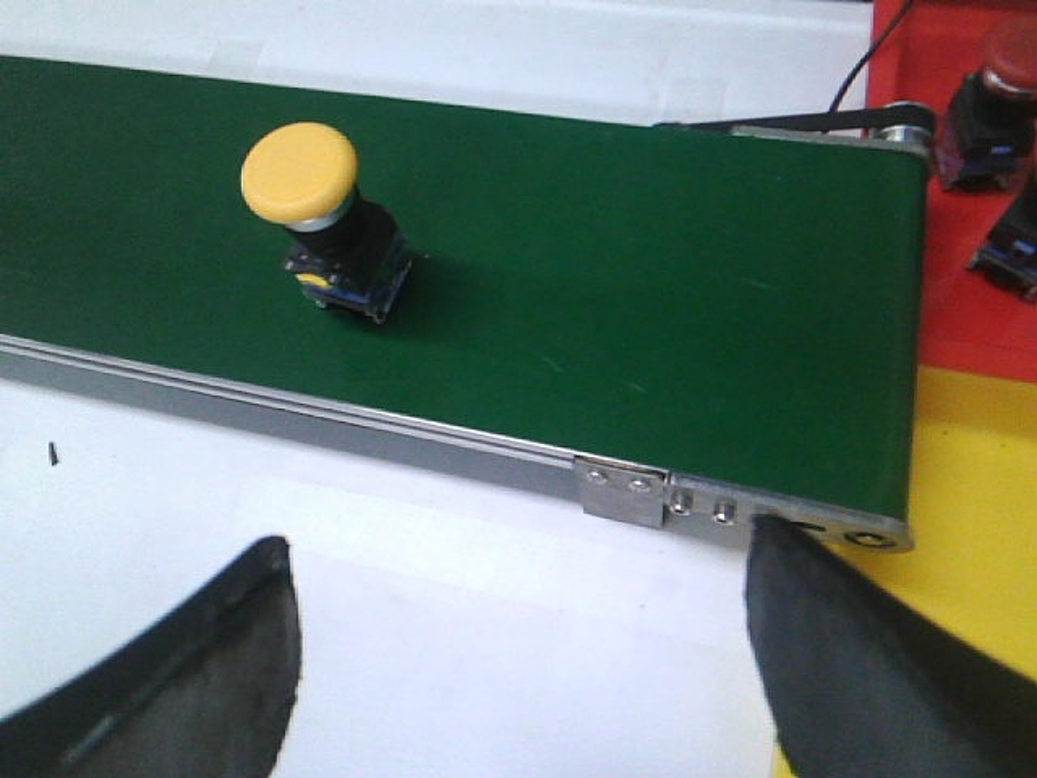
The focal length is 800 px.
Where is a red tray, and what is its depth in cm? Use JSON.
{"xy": [977, 328], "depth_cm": 35.2}
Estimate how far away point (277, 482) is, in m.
0.369
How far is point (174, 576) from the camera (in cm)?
35.7
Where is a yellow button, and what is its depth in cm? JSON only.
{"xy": [300, 170], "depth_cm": 25.0}
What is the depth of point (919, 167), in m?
0.313
